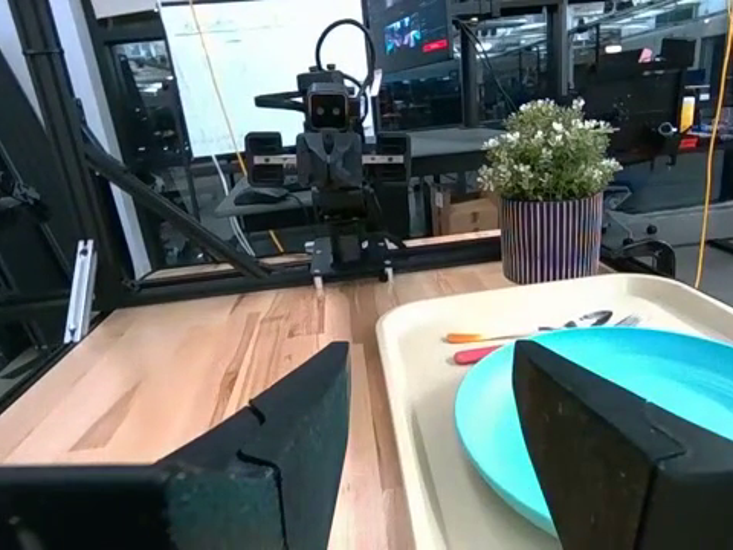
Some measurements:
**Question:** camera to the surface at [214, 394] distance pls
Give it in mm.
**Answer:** Looks like 480 millimetres.

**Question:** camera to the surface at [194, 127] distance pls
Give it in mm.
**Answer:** Looks like 3037 millimetres.

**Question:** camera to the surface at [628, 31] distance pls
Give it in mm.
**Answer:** Looks like 3353 millimetres.

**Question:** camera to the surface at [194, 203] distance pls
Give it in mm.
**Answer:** Looks like 3337 millimetres.

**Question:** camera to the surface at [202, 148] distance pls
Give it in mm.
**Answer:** Looks like 3075 millimetres.

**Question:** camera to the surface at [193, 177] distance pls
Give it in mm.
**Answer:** Looks like 3281 millimetres.

